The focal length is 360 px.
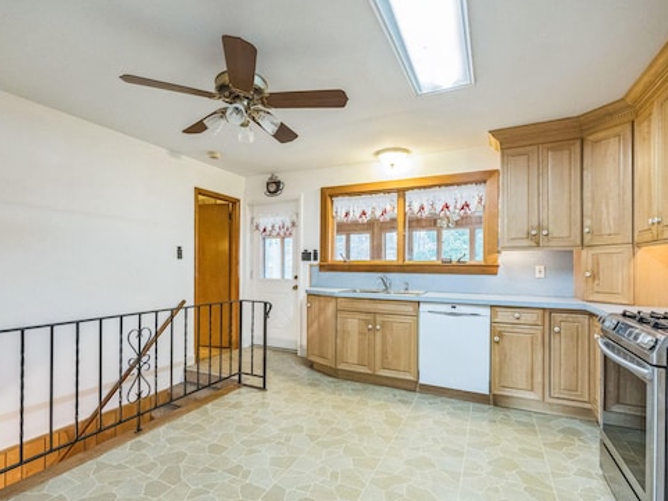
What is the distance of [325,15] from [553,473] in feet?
9.06

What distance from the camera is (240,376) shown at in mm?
3487

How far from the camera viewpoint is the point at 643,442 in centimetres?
156

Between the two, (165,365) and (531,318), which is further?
(165,365)

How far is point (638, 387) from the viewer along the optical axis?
1.67m

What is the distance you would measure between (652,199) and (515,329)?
127 cm

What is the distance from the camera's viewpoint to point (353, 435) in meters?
2.48

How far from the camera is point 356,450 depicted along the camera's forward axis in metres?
2.28

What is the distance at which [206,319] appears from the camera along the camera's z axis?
490cm

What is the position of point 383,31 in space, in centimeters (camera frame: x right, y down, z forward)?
(25, -110, 186)

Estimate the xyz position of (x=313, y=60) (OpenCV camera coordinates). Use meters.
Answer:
(-0.13, -1.10, 2.12)

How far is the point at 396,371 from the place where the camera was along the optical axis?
11.2ft

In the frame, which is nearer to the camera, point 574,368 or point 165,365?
point 574,368

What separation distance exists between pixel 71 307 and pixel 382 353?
2755mm

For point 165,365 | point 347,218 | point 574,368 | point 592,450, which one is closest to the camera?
point 592,450

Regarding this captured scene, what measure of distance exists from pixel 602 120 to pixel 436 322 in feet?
6.66

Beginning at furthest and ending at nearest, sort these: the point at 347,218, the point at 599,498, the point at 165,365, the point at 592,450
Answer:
1. the point at 347,218
2. the point at 165,365
3. the point at 592,450
4. the point at 599,498

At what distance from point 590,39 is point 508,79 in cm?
46

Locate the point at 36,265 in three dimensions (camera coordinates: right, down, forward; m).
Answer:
(-2.26, 0.12, 2.61)

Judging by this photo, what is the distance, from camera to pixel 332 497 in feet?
5.91

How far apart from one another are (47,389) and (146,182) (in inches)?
78.6

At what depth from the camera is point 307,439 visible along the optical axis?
2.39 meters
